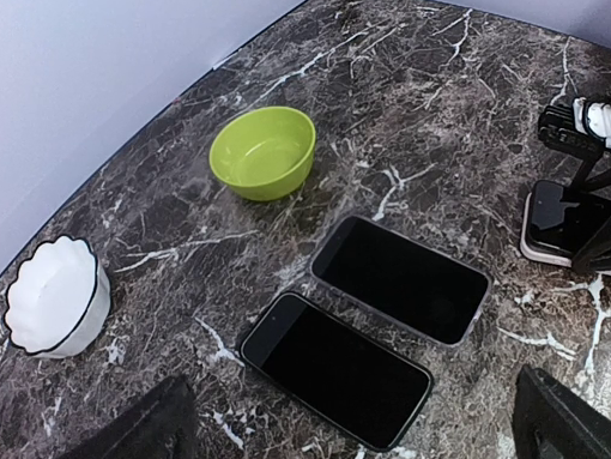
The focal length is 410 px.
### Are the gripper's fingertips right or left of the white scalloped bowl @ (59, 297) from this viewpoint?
Right.

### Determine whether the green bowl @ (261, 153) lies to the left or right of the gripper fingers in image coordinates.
Left.

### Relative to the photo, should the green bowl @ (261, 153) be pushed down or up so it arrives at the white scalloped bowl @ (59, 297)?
Down.

